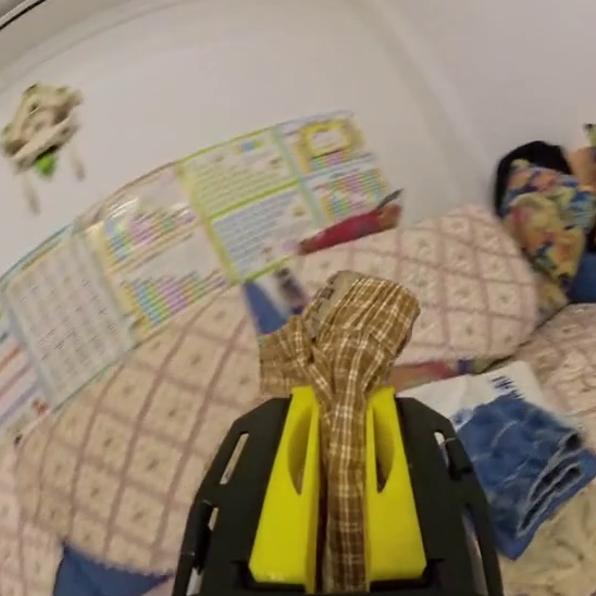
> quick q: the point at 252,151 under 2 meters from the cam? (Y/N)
Y
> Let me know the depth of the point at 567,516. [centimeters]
Maybe 29.4 centimeters.
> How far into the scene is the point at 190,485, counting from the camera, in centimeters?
Somewhere near 77.0 centimeters.
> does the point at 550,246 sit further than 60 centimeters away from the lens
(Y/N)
Y
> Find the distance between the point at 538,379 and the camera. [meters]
It's 0.820 meters away.
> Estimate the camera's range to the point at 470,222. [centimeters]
About 127.3 centimeters.
